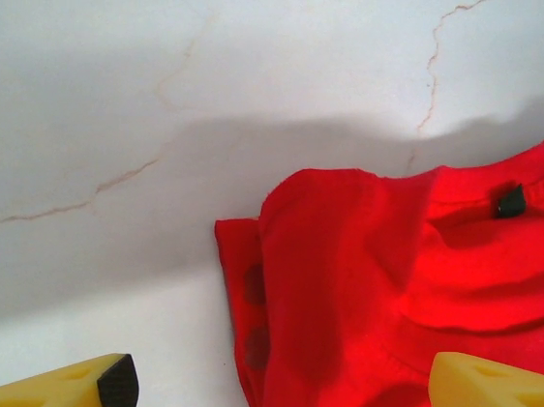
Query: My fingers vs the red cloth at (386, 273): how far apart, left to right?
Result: Right by 1.4 inches
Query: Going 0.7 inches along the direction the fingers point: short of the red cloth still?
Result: Yes
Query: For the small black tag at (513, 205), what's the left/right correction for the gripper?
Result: Right by 4.1 inches
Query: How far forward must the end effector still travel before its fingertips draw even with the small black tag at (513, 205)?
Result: Roughly 3.5 inches
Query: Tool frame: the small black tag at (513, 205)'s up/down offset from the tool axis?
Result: Up by 0.4 inches
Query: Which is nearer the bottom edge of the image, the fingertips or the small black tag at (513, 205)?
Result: The fingertips
